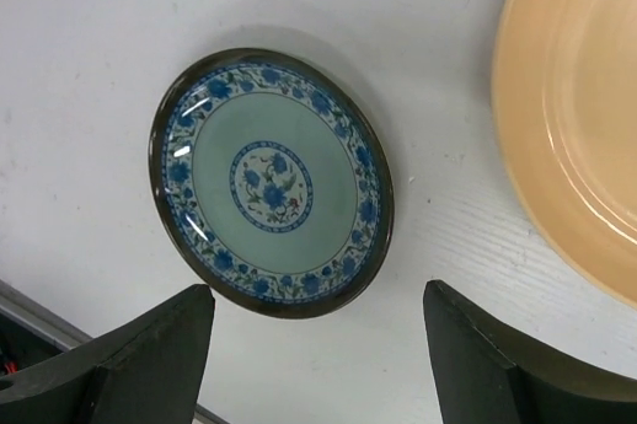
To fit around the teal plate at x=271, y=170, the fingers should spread 5.8 inches.
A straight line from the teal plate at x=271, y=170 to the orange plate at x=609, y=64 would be 6.5 inches long.
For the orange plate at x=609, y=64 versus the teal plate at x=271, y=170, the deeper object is the teal plate.
